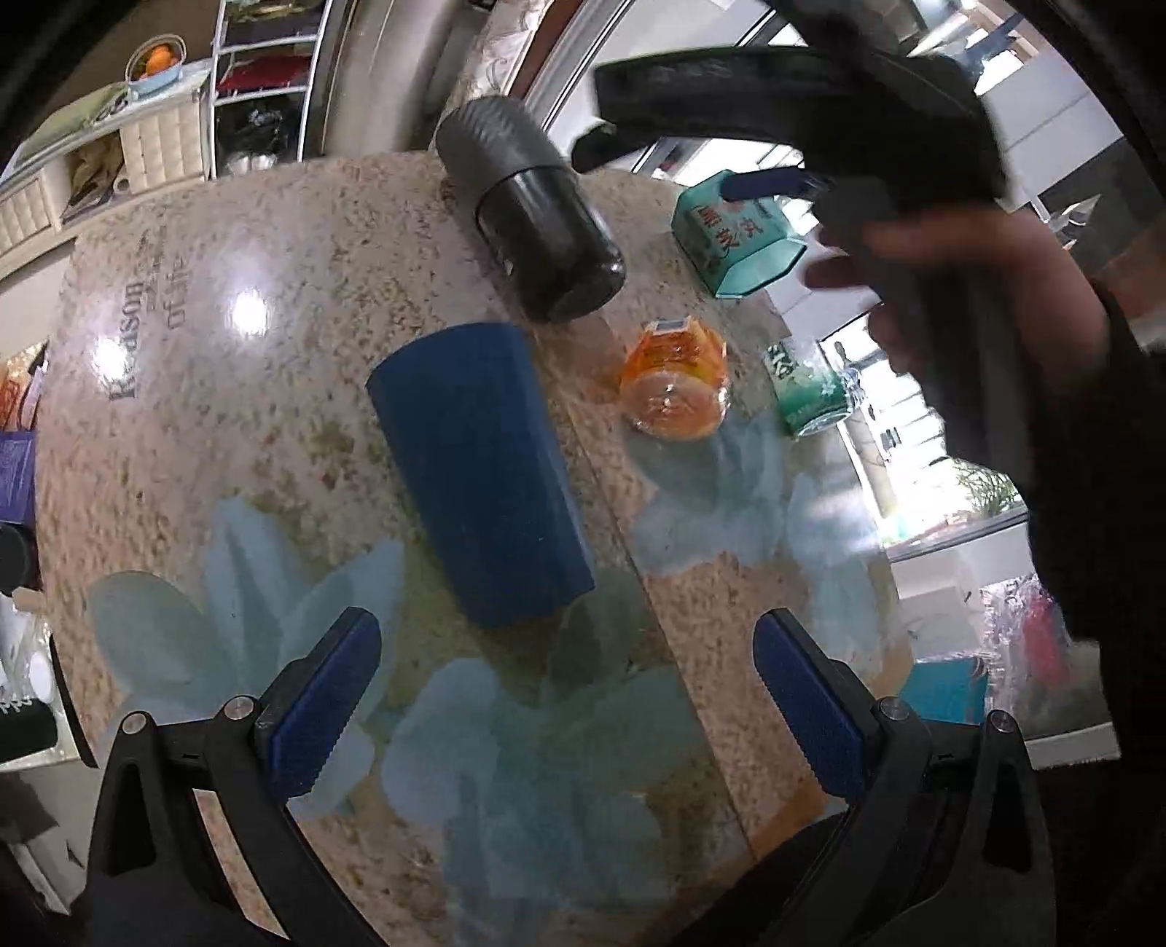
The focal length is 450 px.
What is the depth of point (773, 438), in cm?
35.5
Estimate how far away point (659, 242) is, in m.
0.375
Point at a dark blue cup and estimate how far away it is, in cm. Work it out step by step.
Location: (459, 402)
Edge pixels: (435, 333), (542, 616)
Apparent size = √((542 − 435)² + (616 − 333)²) = 303 px
Real size ≈ 11.5 cm
Depth = focal length × real size ÷ apparent size = 450 × 11.5 ÷ 303 = 17.1 cm
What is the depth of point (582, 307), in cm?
26.1
